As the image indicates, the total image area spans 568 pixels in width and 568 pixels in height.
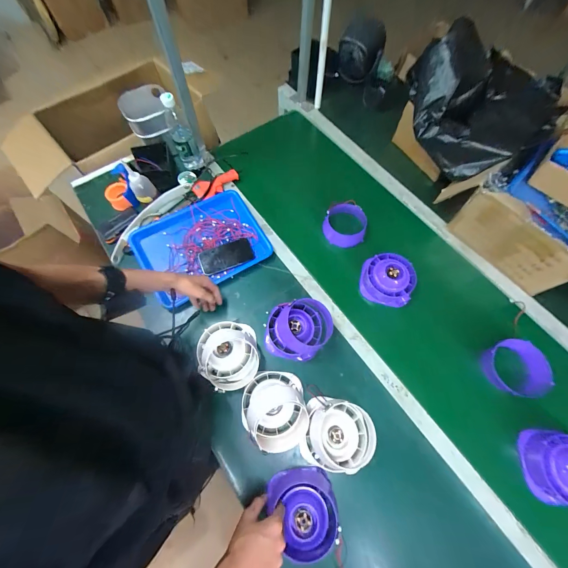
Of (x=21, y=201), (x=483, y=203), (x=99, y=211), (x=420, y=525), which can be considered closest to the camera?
(x=420, y=525)

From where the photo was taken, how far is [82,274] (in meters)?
0.430

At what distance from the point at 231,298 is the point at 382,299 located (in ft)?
1.331

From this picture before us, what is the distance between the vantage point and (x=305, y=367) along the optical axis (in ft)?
2.194

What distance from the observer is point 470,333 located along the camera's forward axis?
785 millimetres

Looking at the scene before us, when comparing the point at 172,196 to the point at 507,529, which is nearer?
the point at 507,529

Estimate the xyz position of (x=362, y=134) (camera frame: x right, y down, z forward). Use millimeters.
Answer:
(331, -628, 1119)

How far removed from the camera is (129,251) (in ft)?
2.458

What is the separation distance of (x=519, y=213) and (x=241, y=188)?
75.8 centimetres

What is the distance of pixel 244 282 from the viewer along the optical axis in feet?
2.427

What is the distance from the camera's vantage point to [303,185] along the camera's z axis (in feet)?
2.967

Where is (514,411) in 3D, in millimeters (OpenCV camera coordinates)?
(657, 364, 759)

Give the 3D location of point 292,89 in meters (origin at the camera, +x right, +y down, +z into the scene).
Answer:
(0.030, -0.729, 1.001)

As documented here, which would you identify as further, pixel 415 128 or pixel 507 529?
pixel 415 128

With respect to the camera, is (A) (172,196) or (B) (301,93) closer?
(A) (172,196)

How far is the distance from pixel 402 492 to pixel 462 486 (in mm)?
133

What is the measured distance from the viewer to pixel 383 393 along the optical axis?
2.035 feet

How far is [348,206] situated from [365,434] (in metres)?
0.585

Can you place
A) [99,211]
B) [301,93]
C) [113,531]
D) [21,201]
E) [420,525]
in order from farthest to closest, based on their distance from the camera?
[21,201] → [301,93] → [99,211] → [420,525] → [113,531]

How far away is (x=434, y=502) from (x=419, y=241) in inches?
26.90

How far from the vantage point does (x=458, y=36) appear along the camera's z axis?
60.3cm

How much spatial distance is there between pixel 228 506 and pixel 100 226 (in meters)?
1.194

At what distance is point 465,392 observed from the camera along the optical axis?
820mm
